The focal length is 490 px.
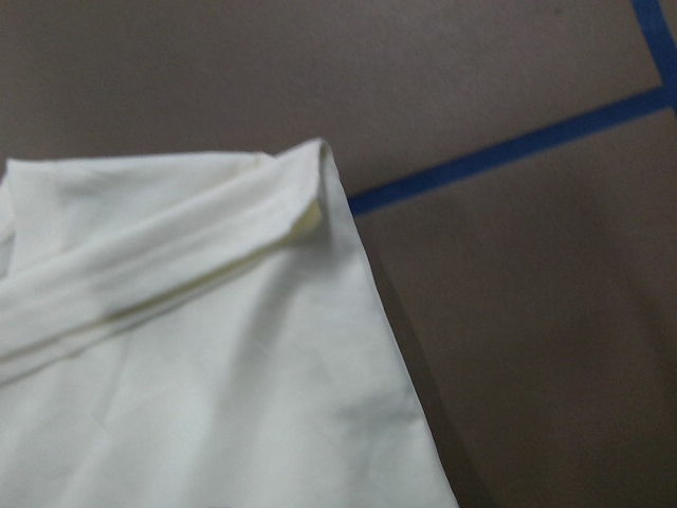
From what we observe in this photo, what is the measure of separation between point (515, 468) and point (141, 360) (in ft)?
0.583

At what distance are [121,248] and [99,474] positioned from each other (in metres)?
0.109

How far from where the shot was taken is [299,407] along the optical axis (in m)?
0.222

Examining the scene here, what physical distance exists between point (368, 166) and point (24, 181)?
176 mm

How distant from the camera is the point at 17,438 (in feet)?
0.800

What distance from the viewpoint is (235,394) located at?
22.5cm

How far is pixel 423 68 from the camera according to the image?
221mm

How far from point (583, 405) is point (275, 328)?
0.449 feet

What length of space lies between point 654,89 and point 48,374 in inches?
12.10

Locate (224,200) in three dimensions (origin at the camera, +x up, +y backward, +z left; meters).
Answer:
(0.024, -0.228, 0.054)

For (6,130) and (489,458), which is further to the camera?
(6,130)

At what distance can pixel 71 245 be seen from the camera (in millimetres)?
242

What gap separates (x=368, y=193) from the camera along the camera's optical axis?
224 mm

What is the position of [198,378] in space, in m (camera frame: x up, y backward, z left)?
(-0.059, -0.227, 0.066)

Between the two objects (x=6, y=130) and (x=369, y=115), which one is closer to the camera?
(x=369, y=115)

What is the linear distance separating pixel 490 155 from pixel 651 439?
0.448 feet

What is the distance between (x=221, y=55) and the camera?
0.238 meters

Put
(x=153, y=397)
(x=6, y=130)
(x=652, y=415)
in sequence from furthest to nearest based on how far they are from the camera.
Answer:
(x=6, y=130)
(x=153, y=397)
(x=652, y=415)

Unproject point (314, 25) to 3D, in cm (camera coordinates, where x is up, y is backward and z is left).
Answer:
(10.7, -23.1, 1.2)

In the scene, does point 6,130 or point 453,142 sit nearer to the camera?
point 453,142

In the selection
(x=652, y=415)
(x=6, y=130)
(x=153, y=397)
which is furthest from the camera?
(x=6, y=130)

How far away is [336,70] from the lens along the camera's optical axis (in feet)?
0.749

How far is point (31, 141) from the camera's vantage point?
0.255 meters
